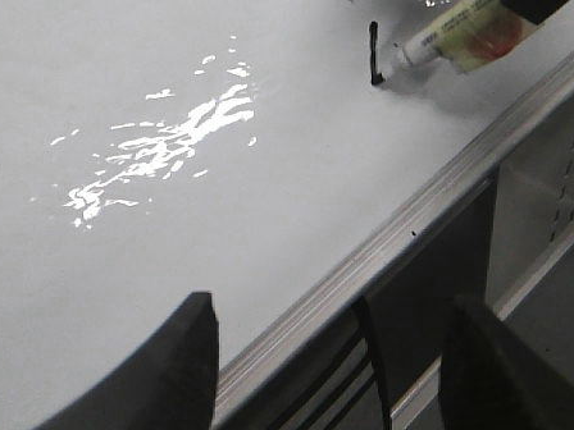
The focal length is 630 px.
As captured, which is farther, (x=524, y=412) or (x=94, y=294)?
(x=94, y=294)

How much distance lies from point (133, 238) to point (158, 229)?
0.010m

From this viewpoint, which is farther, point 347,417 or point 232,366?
point 347,417

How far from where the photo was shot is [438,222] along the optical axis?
332 millimetres

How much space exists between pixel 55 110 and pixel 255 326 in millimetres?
127

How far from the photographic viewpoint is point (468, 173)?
33.6cm

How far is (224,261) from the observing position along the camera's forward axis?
289 millimetres

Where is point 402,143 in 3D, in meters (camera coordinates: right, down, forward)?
(0.060, -0.037, 0.323)

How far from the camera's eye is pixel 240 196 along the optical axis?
290mm

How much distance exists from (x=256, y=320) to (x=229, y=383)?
2.9cm

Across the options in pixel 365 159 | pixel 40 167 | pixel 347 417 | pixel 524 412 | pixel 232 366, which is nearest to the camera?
pixel 524 412

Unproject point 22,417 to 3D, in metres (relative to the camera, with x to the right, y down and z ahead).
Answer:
(-0.101, 0.077, 0.261)

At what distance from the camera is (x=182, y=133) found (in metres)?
0.278

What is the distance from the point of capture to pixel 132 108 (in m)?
0.269

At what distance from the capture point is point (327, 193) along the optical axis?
12.09 inches

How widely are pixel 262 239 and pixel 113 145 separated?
0.256ft

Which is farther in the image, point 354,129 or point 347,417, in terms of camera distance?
point 347,417

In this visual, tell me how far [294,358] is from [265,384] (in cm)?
1.7

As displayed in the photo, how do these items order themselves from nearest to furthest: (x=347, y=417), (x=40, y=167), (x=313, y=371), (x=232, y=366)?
(x=40, y=167) < (x=232, y=366) < (x=313, y=371) < (x=347, y=417)

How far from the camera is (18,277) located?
257mm

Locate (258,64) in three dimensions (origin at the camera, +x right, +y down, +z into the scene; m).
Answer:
(-0.013, -0.070, 0.289)

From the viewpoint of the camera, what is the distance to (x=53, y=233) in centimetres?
26.1

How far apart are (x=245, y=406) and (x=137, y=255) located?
8.4 centimetres
